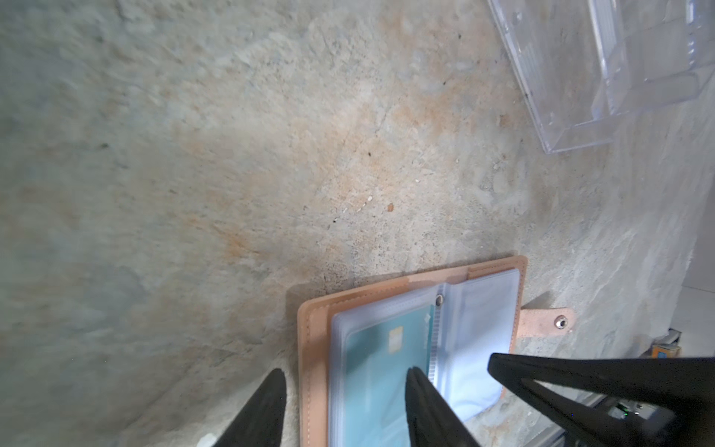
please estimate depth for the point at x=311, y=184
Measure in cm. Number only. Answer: 9.7
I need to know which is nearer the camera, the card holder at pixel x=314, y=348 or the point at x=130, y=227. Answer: point at x=130, y=227
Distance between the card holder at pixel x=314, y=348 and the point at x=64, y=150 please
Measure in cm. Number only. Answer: 9.8
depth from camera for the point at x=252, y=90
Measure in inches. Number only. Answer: 3.2
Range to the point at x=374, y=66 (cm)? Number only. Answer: 10.0
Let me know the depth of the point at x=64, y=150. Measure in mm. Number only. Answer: 65
